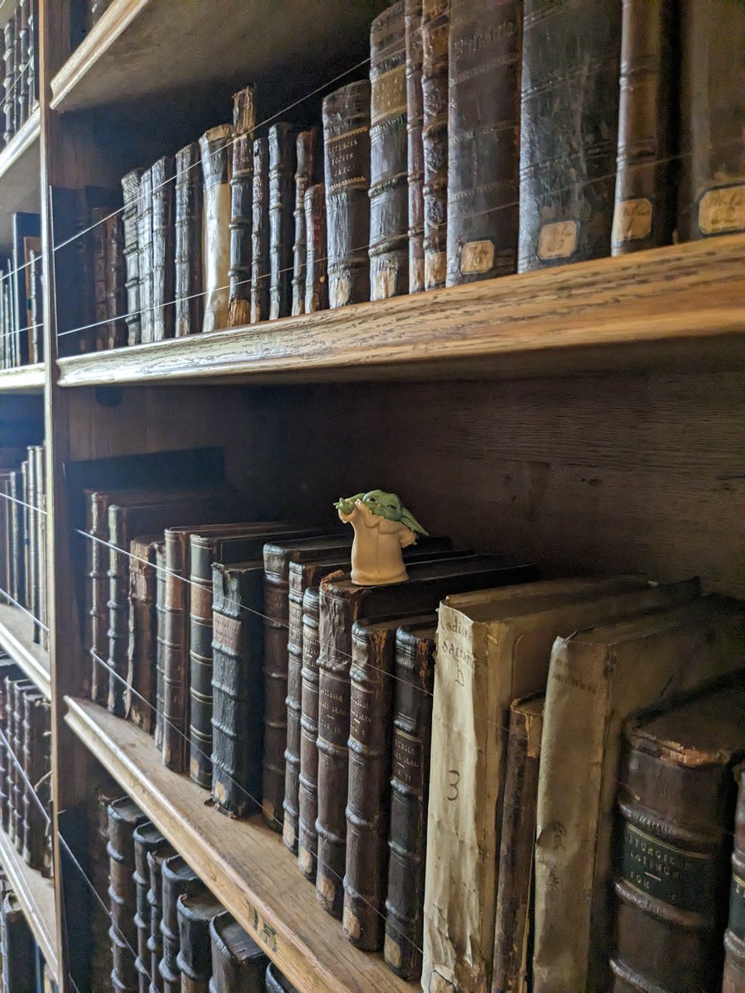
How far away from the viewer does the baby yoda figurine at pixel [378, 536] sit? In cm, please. 59.0
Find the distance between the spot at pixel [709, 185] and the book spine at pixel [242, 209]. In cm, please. 35.9
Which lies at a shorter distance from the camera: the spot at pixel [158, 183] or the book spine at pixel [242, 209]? book spine at pixel [242, 209]
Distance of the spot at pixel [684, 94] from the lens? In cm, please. 40.7
